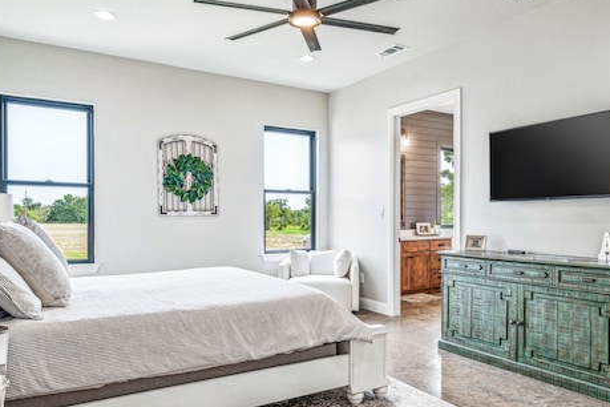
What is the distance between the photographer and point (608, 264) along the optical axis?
119 inches

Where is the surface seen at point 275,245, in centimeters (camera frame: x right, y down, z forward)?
(-38, 56, 616)

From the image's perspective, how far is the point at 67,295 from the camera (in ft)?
8.34

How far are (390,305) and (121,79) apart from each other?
3934 mm

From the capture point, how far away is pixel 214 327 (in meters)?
2.49

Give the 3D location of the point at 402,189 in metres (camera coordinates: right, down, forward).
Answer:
(1.47, -0.21, 7.13)

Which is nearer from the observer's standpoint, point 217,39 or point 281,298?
point 281,298

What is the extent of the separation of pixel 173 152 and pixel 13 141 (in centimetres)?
154

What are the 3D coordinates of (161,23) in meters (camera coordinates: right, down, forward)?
(-1.25, -1.57, 4.20)

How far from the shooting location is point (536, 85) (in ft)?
12.9

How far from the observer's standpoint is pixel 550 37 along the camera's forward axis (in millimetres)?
3829

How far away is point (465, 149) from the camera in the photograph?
4.54m

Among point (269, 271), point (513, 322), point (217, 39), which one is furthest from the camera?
point (269, 271)

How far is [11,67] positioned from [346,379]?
427 cm

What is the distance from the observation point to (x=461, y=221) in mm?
4547

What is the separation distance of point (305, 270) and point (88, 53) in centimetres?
336

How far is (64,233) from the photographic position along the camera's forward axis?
4.88m

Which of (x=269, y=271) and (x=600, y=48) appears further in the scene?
(x=269, y=271)

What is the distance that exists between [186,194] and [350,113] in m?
2.35

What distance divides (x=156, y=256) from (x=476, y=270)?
339 centimetres

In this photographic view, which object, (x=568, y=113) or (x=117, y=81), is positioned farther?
(x=117, y=81)

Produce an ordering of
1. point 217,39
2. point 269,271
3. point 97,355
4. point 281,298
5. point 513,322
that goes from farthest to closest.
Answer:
point 269,271 > point 217,39 > point 513,322 > point 281,298 > point 97,355

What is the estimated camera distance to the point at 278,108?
618 cm
